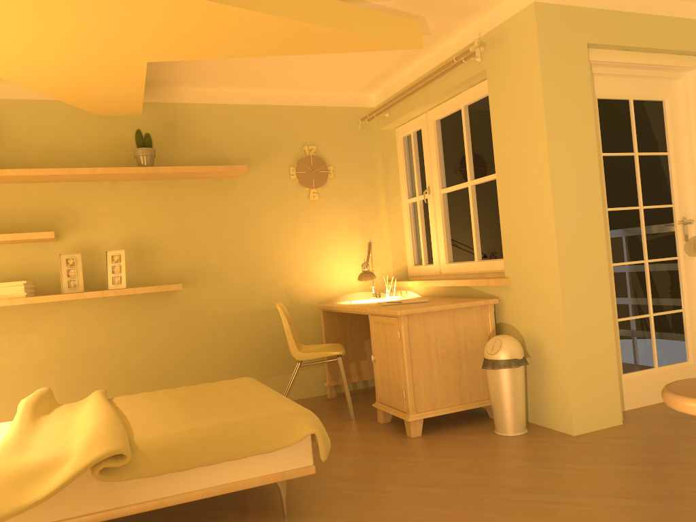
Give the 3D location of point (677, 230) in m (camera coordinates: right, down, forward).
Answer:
(2.07, -0.19, 3.79)

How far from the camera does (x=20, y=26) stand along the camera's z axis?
262cm

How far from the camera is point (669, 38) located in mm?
3559

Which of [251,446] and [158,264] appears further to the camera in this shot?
[158,264]

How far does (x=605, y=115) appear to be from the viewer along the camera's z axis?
11.9 feet

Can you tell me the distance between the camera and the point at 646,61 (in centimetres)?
356

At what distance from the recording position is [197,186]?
14.6 feet

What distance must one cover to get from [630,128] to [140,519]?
342cm

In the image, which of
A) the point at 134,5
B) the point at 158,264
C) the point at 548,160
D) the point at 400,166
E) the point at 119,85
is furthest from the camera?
the point at 400,166

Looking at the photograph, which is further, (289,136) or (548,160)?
(289,136)

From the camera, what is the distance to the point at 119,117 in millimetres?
4268

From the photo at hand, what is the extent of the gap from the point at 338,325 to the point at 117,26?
8.72 feet

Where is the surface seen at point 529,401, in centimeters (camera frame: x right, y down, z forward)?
(105, 81, 348)

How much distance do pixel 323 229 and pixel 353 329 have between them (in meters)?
0.83

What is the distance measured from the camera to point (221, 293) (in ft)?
14.7

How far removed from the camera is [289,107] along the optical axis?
187 inches

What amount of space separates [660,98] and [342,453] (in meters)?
2.91

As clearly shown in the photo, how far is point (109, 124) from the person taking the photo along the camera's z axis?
13.9ft

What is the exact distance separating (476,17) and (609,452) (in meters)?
2.51

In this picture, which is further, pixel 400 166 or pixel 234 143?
pixel 400 166

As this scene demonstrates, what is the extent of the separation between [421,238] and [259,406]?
2.51 meters

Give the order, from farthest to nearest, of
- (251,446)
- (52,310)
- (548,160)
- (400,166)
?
(400,166) → (52,310) → (548,160) → (251,446)

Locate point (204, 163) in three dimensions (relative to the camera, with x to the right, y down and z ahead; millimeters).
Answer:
(-1063, -725, 4479)
